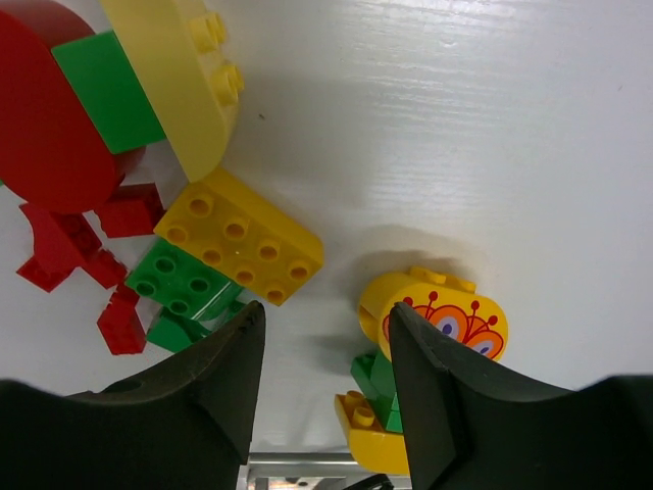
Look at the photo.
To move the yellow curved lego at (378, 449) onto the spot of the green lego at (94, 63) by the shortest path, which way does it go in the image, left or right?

Left.

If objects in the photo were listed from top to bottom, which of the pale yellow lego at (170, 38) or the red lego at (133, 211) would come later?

The red lego.

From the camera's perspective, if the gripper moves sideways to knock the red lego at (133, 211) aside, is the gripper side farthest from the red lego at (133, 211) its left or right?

Right.

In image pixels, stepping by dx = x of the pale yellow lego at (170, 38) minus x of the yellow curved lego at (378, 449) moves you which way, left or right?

Left.

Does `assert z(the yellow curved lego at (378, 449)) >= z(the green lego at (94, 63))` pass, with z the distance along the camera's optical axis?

Yes.

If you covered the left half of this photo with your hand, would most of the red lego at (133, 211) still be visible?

No.

